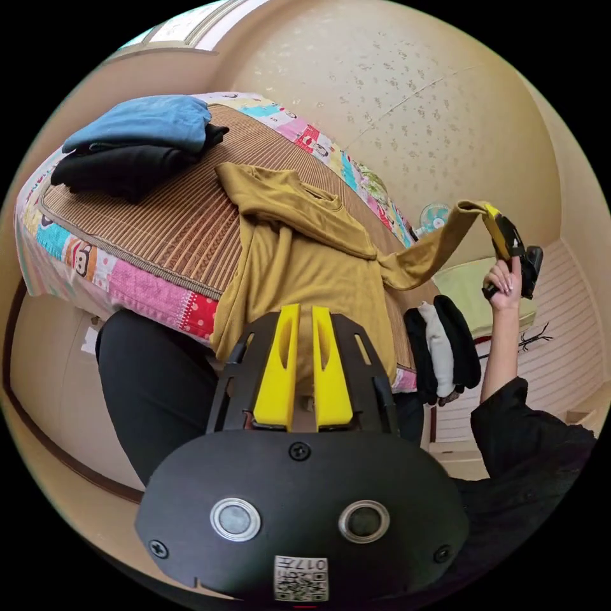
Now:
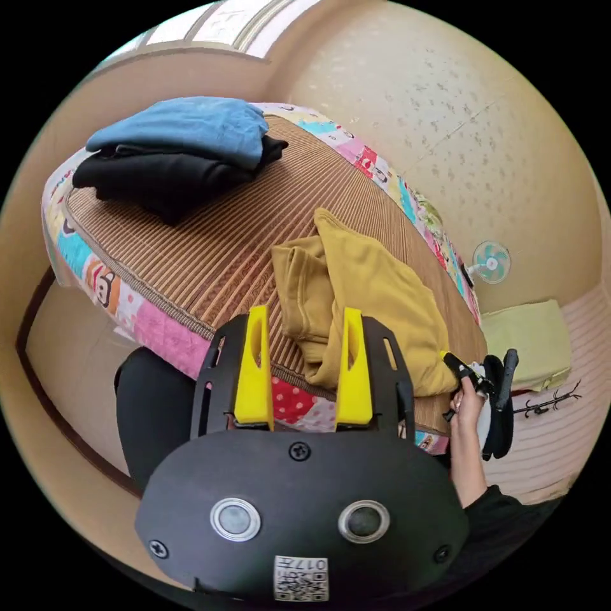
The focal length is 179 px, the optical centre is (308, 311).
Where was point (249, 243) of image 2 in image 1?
[198, 209]
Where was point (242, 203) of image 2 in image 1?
[191, 181]
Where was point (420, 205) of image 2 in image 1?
[363, 175]
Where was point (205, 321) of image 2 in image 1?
[167, 267]
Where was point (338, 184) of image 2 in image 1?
[276, 159]
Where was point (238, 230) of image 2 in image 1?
[189, 201]
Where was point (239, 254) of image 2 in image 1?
[191, 218]
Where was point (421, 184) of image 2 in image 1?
[364, 156]
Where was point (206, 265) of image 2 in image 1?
[165, 228]
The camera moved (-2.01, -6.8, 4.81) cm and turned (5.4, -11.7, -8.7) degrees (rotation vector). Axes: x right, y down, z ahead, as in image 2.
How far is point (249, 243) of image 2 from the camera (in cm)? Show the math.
Match in image 1: (198, 209)
Lens distortion: too large to triangulate
Depth by eye: about 22.6 cm
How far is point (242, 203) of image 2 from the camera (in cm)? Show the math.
Match in image 1: (191, 181)
Lens distortion: too large to triangulate
Depth by eye: about 24.4 cm
